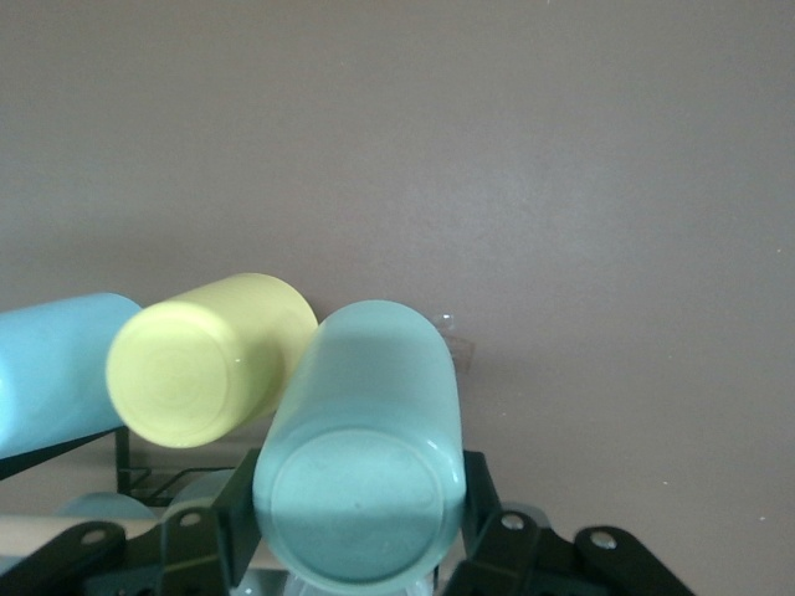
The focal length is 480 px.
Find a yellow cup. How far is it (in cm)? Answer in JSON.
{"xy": [203, 363], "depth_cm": 17.3}
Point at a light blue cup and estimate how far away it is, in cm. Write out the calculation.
Position in the image: (360, 484)
Opposite edges: (263, 447), (461, 447)
Apparent size = 461 - 263 = 198 px
Actual size ≈ 5.2 cm
Depth = focal length * actual size / apparent size = 480 * 5.2 / 198 = 12.6 cm
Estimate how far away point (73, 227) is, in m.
0.348
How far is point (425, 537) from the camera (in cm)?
12.4
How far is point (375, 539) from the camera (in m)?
0.124
